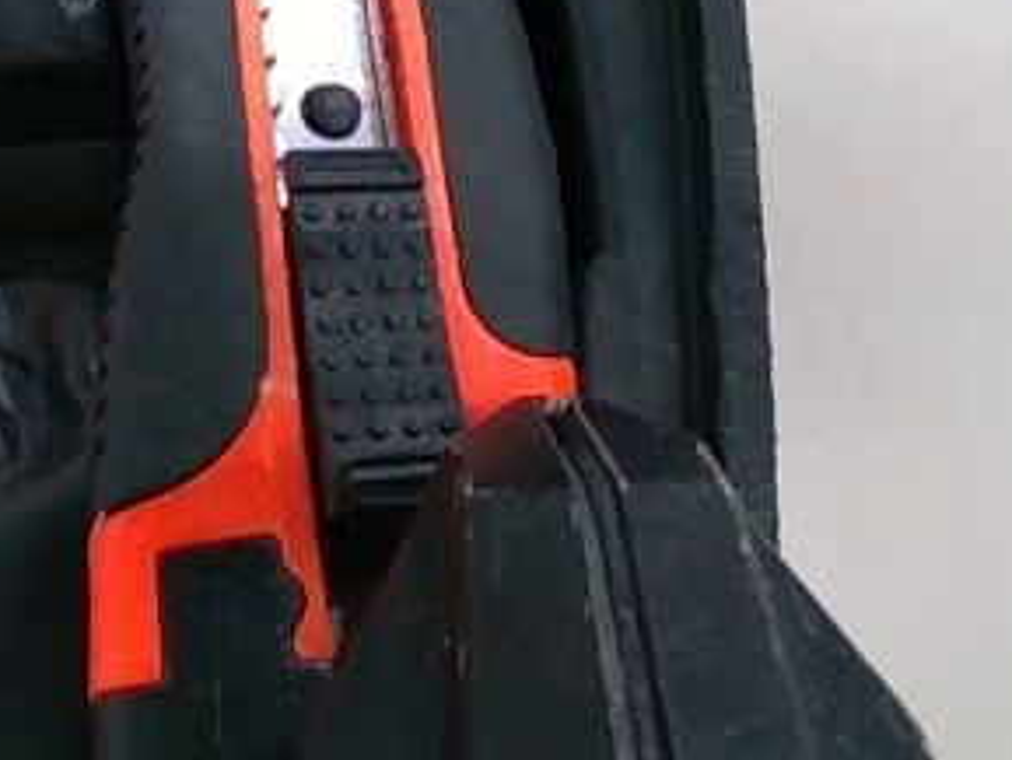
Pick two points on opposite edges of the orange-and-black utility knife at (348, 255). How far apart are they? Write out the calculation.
Actual span ≈ 3.4 cm
Edge pixels: (120, 247), (564, 263)
Span in pixels = √((564 − 120)² + (263 − 247)²) = 444 px
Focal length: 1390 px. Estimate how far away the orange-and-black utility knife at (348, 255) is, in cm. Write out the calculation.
Distance from the camera = focal length × actual span ÷ span in pixels = 1390 × 3.4 ÷ 444 = 10.6 cm
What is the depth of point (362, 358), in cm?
10.3
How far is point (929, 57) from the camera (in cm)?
13.4
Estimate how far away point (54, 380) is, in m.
0.112
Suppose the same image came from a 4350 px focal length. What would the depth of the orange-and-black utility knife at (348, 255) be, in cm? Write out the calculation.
Distance from the camera = focal length × actual span ÷ span in pixels = 4350 × 3.4 ÷ 444 = 33.3 cm
